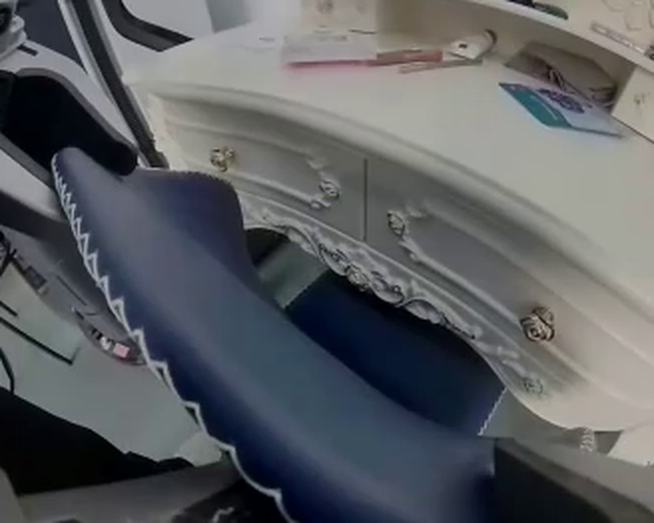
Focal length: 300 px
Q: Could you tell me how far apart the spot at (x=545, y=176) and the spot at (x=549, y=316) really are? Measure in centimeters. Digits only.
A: 11.3
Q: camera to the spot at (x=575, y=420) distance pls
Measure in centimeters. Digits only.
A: 24.1
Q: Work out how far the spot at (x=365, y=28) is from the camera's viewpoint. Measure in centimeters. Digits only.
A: 44.3
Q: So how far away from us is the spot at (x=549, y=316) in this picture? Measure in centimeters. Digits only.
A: 19.6
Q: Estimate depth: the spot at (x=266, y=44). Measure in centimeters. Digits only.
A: 42.2
